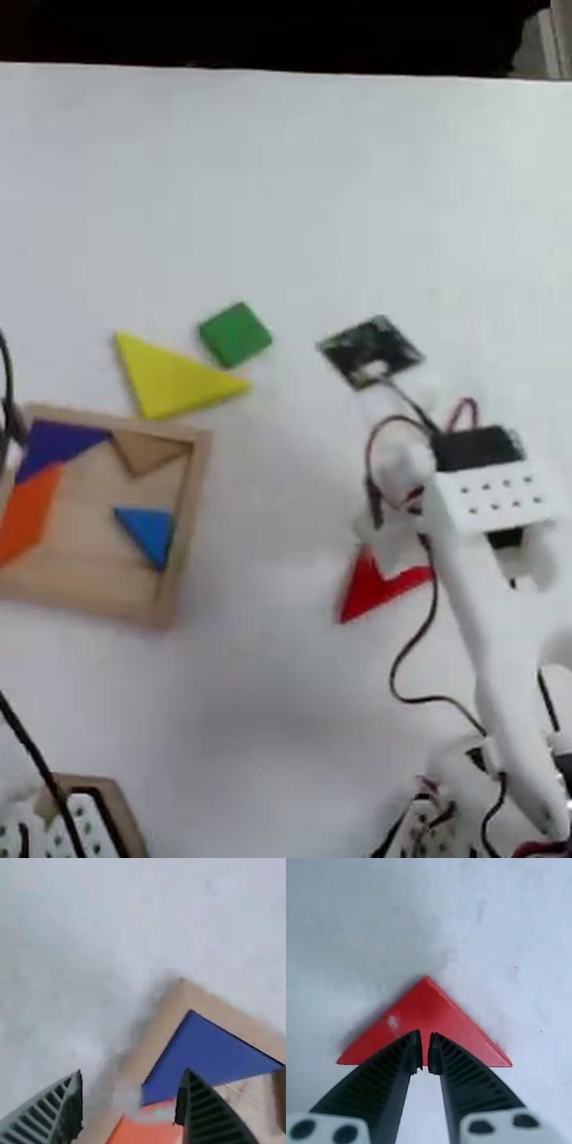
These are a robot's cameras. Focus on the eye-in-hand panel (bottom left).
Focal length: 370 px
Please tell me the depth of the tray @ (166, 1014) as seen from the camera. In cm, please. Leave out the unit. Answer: 15.0
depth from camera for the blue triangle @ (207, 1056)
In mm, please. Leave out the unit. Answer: 150
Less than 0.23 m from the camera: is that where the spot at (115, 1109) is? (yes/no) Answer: yes
